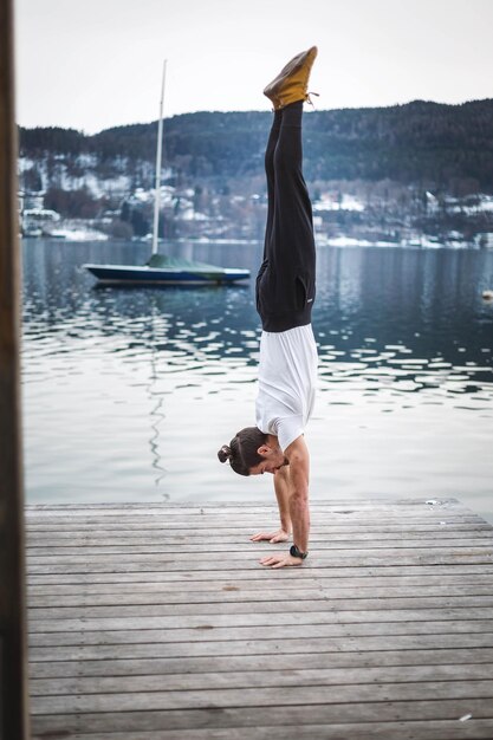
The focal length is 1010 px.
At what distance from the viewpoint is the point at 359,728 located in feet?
10.4

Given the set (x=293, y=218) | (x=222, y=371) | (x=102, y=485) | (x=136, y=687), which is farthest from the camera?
(x=222, y=371)

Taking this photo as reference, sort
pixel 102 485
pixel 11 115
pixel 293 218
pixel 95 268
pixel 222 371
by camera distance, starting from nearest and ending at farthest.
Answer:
pixel 11 115 → pixel 293 218 → pixel 102 485 → pixel 222 371 → pixel 95 268

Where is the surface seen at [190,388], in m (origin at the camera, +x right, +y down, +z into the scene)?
(-1.08, 0.35, 19.48)

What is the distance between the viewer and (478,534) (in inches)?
209

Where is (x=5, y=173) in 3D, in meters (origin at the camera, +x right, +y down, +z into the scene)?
(-0.44, -0.36, 1.82)

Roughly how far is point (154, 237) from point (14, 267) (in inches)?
1890

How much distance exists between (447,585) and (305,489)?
760 mm

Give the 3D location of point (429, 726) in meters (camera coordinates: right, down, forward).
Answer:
(0.59, 1.14, 3.21)

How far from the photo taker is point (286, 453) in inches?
182

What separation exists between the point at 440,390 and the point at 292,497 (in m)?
15.5

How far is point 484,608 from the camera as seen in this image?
4.20 meters

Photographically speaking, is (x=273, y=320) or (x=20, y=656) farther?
(x=273, y=320)

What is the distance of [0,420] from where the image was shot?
6.12ft

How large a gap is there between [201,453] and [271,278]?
355 inches

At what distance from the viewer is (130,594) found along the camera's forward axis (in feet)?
14.2

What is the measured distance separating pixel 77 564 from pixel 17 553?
282 cm

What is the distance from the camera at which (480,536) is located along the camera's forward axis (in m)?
5.28

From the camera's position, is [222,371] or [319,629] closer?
[319,629]

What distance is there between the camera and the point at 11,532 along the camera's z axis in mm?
1927

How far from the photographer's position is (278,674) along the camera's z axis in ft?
11.6

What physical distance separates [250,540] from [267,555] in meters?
0.27

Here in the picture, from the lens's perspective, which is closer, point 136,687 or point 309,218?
point 136,687
